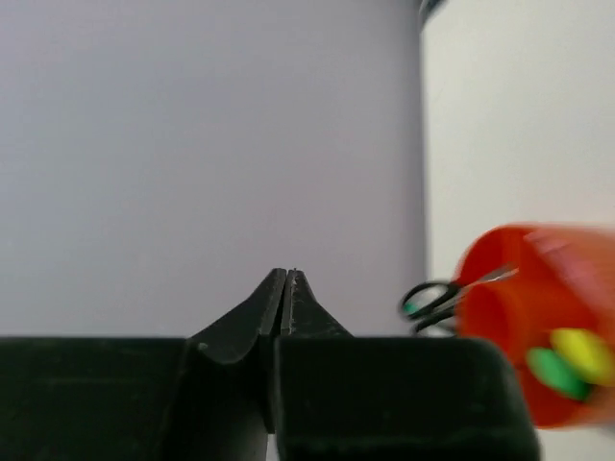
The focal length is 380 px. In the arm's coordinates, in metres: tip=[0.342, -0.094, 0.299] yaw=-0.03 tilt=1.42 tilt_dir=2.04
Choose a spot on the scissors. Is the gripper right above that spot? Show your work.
Scissors: at (438, 309)
Where the gripper would land: right of the image
Gap right in the image ~ -0.156 m
Gap up in the image ~ -0.019 m
Image right, in the arm's axes = (cos(yaw), sin(yaw)) = (cos(-0.03), sin(-0.03)) = (1.000, -0.030)
Image up, in the arm's axes = (-sin(yaw), cos(yaw)) = (0.030, 1.000)
Move = gap right * image right + gap up * image up = -0.156 * (1.000, -0.030) + (-0.019) * (0.030, 1.000) = (-0.157, -0.014) m
Goal = tip + move = (0.342, -0.094) + (-0.157, -0.014) = (0.185, -0.108) m
Length of the move = sqrt((-0.157)**2 + (-0.014)**2) = 0.158 m
Lined up (within 0.02 m)? 0.158 >= 0.02, so no
